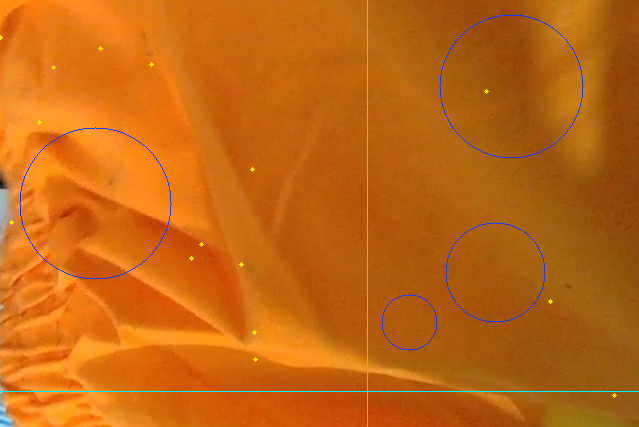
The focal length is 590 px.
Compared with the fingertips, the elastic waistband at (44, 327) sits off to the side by 5.5 centimeters to the left.
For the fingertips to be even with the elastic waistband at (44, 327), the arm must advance 6.0 centimeters.
